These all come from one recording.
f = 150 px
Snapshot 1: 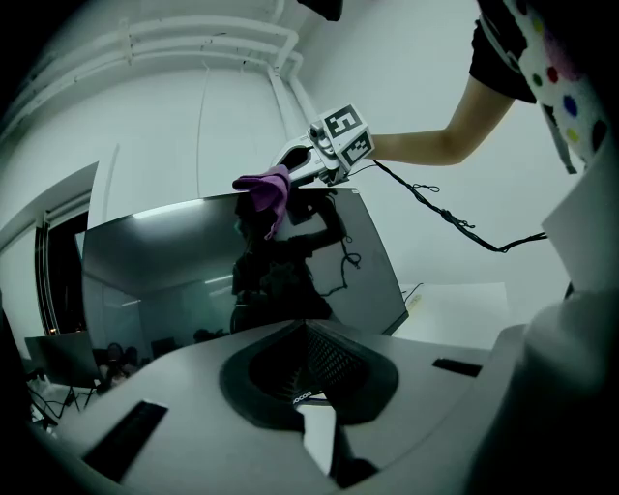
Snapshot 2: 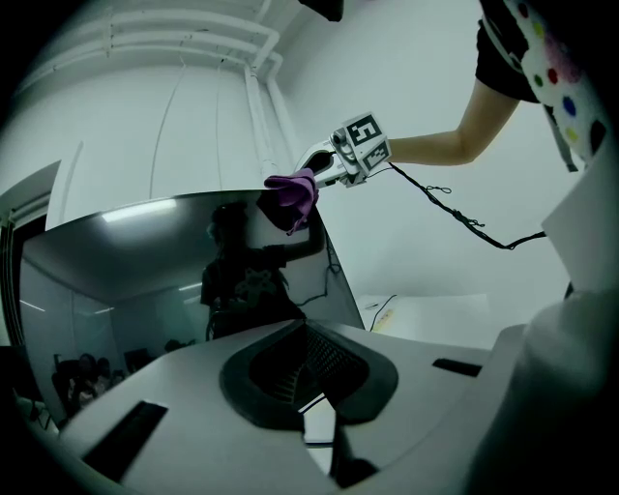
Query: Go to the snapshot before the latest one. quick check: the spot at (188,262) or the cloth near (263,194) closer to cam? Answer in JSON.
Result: {"answer": "spot at (188,262)"}
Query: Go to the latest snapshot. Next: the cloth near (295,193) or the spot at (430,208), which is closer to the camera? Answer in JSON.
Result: {"answer": "cloth near (295,193)"}
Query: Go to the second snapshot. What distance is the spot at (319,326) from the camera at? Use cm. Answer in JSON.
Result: {"answer_cm": 9.4}
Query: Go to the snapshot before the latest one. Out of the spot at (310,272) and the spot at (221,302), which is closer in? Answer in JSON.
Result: {"answer": "spot at (221,302)"}
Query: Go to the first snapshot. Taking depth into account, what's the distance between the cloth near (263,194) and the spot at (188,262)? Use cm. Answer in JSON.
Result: {"answer_cm": 16.5}
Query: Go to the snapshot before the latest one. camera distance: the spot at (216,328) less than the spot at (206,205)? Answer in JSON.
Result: {"answer": true}
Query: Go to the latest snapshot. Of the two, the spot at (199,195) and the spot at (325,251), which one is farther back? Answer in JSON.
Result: {"answer": "spot at (325,251)"}
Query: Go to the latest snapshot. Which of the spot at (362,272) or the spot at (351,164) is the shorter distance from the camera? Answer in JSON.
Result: {"answer": "spot at (351,164)"}
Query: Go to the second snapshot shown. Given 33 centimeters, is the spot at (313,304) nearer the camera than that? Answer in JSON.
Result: {"answer": true}
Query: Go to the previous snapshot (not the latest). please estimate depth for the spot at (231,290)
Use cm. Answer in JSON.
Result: {"answer_cm": 19.2}
